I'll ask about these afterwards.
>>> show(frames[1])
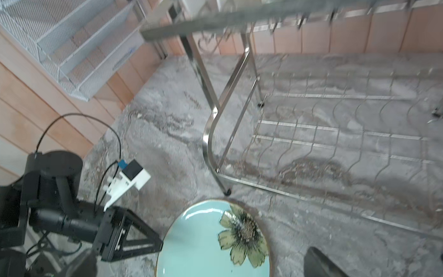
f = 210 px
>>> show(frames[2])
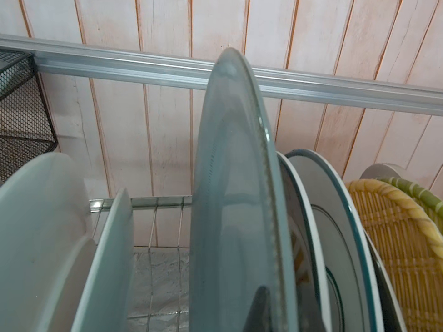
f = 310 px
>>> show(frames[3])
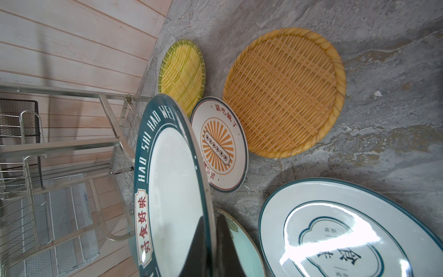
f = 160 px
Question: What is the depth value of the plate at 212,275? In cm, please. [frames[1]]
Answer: roughly 35.9 cm

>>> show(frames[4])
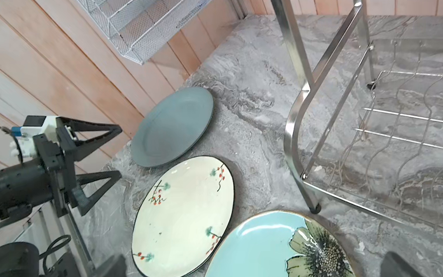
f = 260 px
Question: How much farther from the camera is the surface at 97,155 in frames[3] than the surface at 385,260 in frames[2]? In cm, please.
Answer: 60.9 cm

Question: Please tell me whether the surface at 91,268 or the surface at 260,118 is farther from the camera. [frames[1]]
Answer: the surface at 260,118

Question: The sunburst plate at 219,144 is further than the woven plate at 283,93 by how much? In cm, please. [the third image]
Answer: roughly 8.2 cm

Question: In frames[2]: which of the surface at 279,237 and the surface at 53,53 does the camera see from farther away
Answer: the surface at 53,53

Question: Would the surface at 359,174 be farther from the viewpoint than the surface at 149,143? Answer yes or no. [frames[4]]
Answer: no

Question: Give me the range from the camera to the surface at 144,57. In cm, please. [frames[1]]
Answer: roughly 85.5 cm

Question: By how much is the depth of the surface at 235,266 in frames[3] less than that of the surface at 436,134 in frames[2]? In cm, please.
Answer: 40.6 cm

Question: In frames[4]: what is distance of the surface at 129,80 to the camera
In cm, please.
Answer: roughly 75.3 cm

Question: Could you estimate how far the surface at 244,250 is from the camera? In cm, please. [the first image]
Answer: roughly 36.4 cm

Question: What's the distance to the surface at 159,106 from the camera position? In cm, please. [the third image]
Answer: roughly 15.2 cm

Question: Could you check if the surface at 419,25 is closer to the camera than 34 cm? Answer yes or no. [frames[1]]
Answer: no

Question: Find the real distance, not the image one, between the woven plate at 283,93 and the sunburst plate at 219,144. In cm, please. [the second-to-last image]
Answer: roughly 15.0 cm

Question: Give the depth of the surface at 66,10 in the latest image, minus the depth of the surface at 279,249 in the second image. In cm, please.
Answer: 55.0 cm

